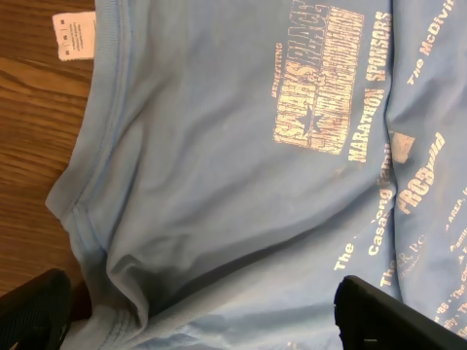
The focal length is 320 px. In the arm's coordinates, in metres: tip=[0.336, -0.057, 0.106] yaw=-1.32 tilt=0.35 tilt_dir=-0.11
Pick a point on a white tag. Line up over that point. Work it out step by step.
White tag: at (73, 35)
Going straight down, the gripper lands at: (181, 205)
Gap right in the picture: about -0.063 m
Gap up in the picture: about 0.104 m
Picture right, in the arm's axes = (cos(yaw), sin(yaw)) = (cos(-1.32), sin(-1.32)) = (0.248, -0.969)
Picture up, in the arm's axes = (-sin(yaw), cos(yaw)) = (0.969, 0.248)
Move = gap right * picture right + gap up * picture up = -0.063 * (0.248, -0.969) + 0.104 * (0.969, 0.248) = (0.085, 0.087) m
Goal = tip + move = (0.336, -0.057) + (0.085, 0.087) = (0.421, 0.030) m
Length of the move = sqrt(0.085^2 + 0.087^2) = 0.122 m
Lined up already (within 0.02 m)? 0.122 >= 0.02, so no
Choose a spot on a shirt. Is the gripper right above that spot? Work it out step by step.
Shirt: at (263, 194)
Going straight down, the gripper lands at: (181, 205)
Gap right in the picture: about 0.055 m
Gap up in the picture: about 0.006 m
Picture right, in the arm's axes = (cos(yaw), sin(yaw)) = (cos(-1.32), sin(-1.32)) = (0.248, -0.969)
Picture up, in the arm's axes = (-sin(yaw), cos(yaw)) = (0.969, 0.248)
Move = gap right * picture right + gap up * picture up = 0.055 * (0.248, -0.969) + 0.006 * (0.969, 0.248) = (0.019, -0.052) m
Goal = tip + move = (0.336, -0.057) + (0.019, -0.052) = (0.355, -0.109) m
Length of the move = sqrt(0.019^2 + (-0.052)^2) = 0.055 m
Lined up (within 0.02 m)? 0.055 >= 0.02, so no
